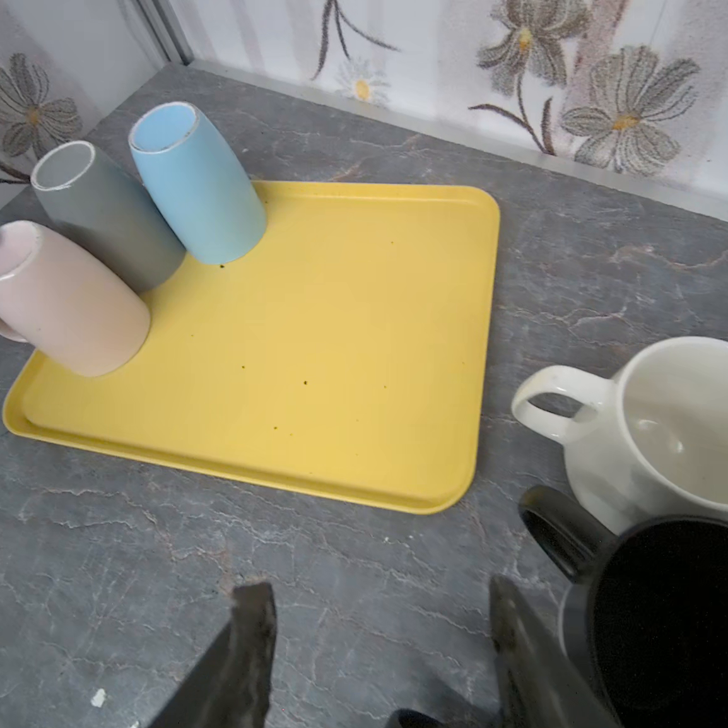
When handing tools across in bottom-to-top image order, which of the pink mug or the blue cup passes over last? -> the blue cup
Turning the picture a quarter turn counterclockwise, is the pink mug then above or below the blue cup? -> below
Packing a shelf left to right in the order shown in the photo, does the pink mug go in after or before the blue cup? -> before
